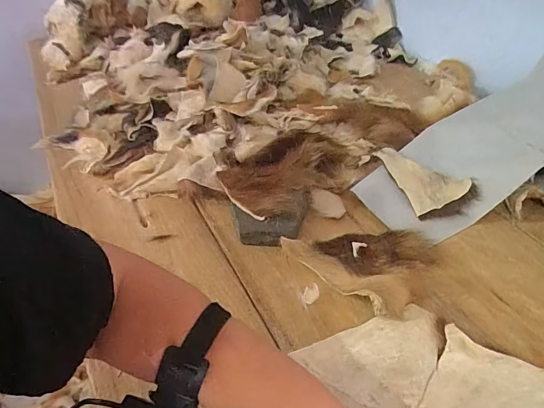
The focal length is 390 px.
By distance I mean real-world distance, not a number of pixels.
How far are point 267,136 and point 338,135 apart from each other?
0.466 feet

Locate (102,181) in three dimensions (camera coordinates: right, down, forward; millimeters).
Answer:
(-302, -39, 724)

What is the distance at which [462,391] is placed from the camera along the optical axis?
415 mm

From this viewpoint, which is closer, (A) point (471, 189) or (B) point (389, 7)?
(A) point (471, 189)

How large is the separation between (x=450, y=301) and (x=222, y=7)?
46.16 inches

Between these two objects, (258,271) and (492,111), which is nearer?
(258,271)

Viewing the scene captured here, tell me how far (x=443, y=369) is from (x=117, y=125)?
74.5 centimetres

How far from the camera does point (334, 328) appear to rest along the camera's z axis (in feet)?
1.622

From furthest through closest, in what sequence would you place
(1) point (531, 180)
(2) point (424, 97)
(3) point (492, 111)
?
(2) point (424, 97)
(3) point (492, 111)
(1) point (531, 180)

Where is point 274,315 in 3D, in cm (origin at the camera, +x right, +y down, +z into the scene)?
(0.3, 14.8, 51.8)

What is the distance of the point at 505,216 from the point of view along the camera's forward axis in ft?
2.042

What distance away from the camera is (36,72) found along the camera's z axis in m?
1.111

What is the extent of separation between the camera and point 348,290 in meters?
0.518

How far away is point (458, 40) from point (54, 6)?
1.148 m

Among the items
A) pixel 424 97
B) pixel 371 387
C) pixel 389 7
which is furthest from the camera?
pixel 389 7

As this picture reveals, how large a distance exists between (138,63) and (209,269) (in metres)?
0.566

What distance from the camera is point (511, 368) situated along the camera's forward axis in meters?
0.433

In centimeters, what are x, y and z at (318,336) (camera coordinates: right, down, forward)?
(5.9, 16.7, 48.8)

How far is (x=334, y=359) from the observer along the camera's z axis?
0.452 meters

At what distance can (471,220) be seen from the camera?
2.032 feet

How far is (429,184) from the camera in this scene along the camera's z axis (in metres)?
0.659

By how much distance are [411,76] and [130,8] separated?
0.866 m

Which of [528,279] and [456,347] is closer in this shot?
[456,347]
